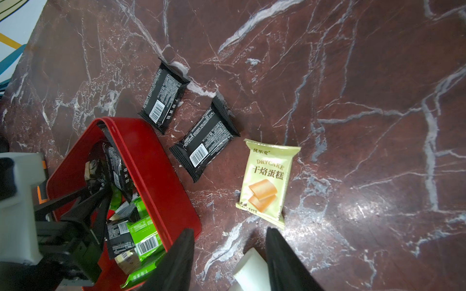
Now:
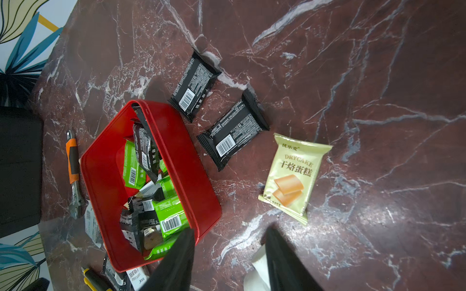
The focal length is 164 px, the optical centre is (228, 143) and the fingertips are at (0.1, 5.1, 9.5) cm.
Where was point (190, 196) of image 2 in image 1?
[164, 212]
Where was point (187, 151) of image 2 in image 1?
[160, 165]
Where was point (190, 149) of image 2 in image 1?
[163, 163]
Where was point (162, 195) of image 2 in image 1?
[137, 215]
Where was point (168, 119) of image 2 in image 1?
[138, 134]
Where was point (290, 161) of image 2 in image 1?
[262, 166]
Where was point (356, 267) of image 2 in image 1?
[335, 266]
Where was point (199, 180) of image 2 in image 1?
[175, 194]
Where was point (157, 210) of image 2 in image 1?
[132, 232]
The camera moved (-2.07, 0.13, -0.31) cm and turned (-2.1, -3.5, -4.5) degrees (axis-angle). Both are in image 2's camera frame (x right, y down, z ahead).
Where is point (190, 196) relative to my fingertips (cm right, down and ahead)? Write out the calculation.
In image 1: (164, 212)
Lens distortion: small
With the camera's turn undone = (164, 212) rotated by (2.1, 3.5, 4.5) degrees = (171, 199)
Parallax in x = 171 - 190 = -19 px
Pixels from centre = 171 - 228 = -57 px
Depth = (focal length * move right - pixels from centre * move ahead) / parallax = (164 * (-2.07) - (-57) * (-0.31)) / (-19) = (-339.48 - 17.67) / (-19) = -357.15 / (-19) = 18.8 cm
Right of the camera ~ -4.4 cm
Down from the camera ~ 5.7 cm
From the fingertips = (right, down, depth) - fingertips = (-4.4, 5.7, 18.8) - (0.1, 5.1, 9.5) = (-4.5, 0.6, 9.3) cm
Between the fingers? no
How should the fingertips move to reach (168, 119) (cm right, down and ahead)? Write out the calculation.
In image 1: (138, 134)
Lens distortion: small
With the camera's turn undone = (138, 134) rotated by (2.1, 3.5, 4.5) degrees = (152, 122)
Parallax in x = 152 - 168 = -16 px
Pixels from centre = 152 - 228 = -76 px
Depth = (focal length * move right - pixels from centre * move ahead) / parallax = (164 * (-2.07) - (-76) * (-0.31)) / (-16) = (-339.48 - 23.56) / (-16) = -363.04 / (-16) = 22.7 cm
Right of the camera ~ -8.4 cm
Down from the camera ~ -3.1 cm
From the fingertips = (right, down, depth) - fingertips = (-8.4, -3.1, 22.7) - (0.1, 5.1, 9.5) = (-8.5, -8.2, 13.2) cm
Between the fingers? no
